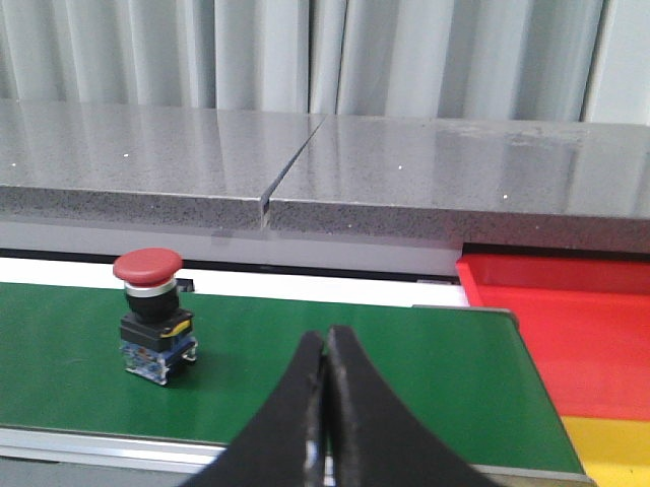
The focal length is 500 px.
Relative to the camera, the green conveyor belt sits at a depth of 0.323 m.
The green conveyor belt is positioned to the gripper's right.
